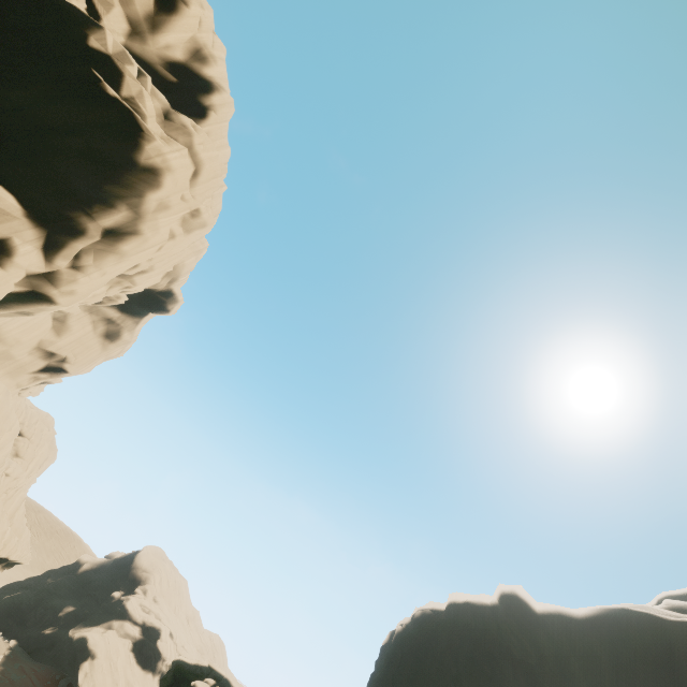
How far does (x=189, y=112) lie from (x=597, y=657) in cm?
4530

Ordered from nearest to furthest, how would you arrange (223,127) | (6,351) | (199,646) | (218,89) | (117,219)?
1. (117,219)
2. (218,89)
3. (223,127)
4. (6,351)
5. (199,646)

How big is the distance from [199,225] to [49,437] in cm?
3796

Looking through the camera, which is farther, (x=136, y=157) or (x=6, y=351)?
(x=6, y=351)

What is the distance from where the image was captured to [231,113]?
2861 centimetres

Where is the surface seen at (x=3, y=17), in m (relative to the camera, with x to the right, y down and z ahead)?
(-16.20, -15.53, 16.38)

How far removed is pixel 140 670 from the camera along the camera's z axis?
5253 cm

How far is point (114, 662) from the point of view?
50594mm

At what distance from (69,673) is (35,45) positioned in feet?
244

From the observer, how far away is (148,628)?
193 ft

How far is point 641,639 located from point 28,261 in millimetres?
42644

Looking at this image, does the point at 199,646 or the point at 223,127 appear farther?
the point at 199,646

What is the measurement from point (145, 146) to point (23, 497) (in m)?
40.2

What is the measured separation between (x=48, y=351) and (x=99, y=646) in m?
47.4

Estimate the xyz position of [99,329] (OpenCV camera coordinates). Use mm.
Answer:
(-26882, -1595, 37812)

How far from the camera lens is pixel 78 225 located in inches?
896

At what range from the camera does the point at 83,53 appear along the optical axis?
17891 mm

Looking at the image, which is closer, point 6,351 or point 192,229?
point 192,229

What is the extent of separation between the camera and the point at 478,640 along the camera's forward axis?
24.7 meters

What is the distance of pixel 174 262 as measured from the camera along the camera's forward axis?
32.9 meters

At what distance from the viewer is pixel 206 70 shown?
83.0 feet

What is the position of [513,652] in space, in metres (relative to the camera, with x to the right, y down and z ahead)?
(11.59, 21.02, 23.39)

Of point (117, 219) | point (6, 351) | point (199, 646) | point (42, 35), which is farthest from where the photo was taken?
point (199, 646)
